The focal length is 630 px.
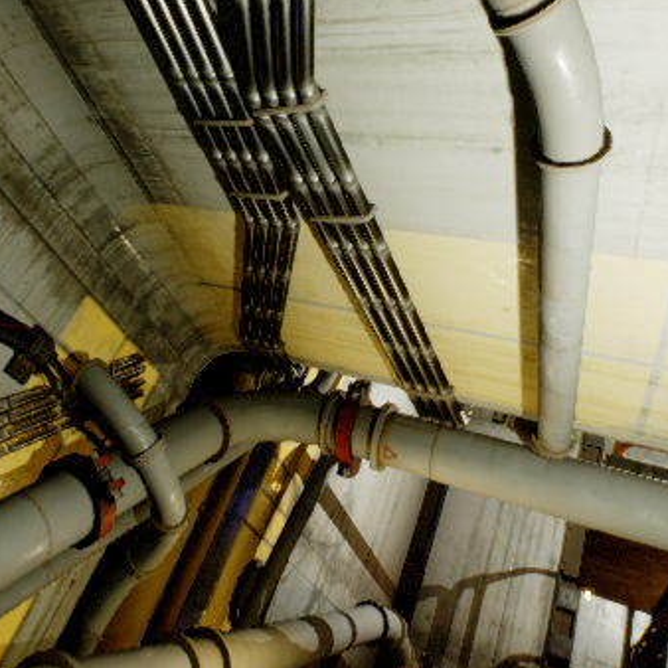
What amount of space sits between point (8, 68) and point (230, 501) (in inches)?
239

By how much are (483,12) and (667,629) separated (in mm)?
13331

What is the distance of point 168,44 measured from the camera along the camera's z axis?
315cm

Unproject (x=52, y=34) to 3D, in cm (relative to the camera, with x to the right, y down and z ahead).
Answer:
(-170, -180, 349)

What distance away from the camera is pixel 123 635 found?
5.81 m

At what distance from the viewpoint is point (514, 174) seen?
10.7 feet

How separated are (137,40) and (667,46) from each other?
256 centimetres

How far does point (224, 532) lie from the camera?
812 cm

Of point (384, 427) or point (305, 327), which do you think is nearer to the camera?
point (305, 327)

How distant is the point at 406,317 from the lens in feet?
14.9

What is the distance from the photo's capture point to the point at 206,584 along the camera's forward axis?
25.7 ft

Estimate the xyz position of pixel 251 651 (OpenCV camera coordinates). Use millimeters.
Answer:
(-816, 2957, 6208)

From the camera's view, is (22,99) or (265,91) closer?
(265,91)

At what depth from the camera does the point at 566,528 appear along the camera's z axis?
54.4ft

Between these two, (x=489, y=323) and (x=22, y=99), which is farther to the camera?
(x=489, y=323)

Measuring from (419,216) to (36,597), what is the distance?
4219mm

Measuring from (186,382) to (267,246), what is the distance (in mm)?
2428

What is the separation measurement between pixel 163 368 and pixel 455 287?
303cm

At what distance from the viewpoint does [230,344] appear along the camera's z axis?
647 cm

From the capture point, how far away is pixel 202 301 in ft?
19.1

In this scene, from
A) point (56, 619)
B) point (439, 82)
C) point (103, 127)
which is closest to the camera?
point (439, 82)

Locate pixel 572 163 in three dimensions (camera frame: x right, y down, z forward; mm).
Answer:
(988, -733, 2741)

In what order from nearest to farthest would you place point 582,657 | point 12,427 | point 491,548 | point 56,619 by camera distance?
point 12,427 < point 56,619 < point 582,657 < point 491,548
